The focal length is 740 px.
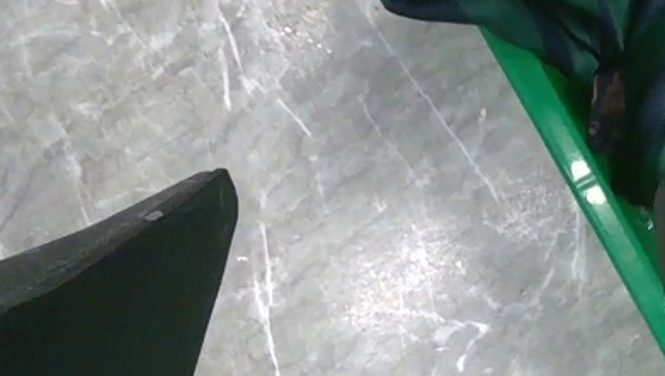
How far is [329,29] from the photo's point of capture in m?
0.288

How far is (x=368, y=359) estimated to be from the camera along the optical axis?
328 millimetres

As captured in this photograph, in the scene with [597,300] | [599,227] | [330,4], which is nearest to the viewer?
[599,227]

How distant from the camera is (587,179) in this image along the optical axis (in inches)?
9.02

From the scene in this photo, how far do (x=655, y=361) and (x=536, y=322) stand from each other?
57 mm

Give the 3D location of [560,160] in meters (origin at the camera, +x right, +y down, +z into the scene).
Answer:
(0.074, -0.008, 0.230)

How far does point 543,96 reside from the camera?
22.3 cm

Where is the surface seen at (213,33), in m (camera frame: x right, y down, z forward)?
(-0.045, -0.061, 0.294)

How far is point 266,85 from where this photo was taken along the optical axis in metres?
0.298

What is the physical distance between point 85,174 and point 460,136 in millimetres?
151

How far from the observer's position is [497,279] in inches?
12.22

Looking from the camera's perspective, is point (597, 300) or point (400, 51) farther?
point (597, 300)

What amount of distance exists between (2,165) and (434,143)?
6.78 inches

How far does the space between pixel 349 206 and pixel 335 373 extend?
0.248ft

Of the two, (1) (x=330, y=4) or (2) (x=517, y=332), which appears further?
(2) (x=517, y=332)

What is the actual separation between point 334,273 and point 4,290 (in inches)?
8.93

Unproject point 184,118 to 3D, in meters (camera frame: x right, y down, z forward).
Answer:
(-0.057, -0.028, 0.306)

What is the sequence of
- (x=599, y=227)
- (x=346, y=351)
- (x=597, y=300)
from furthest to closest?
(x=346, y=351)
(x=597, y=300)
(x=599, y=227)

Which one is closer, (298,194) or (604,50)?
(604,50)

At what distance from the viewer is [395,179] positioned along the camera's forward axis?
0.993ft

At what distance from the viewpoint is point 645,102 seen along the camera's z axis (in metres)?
0.229

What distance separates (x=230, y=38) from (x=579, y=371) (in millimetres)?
204

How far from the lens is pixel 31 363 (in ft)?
0.303
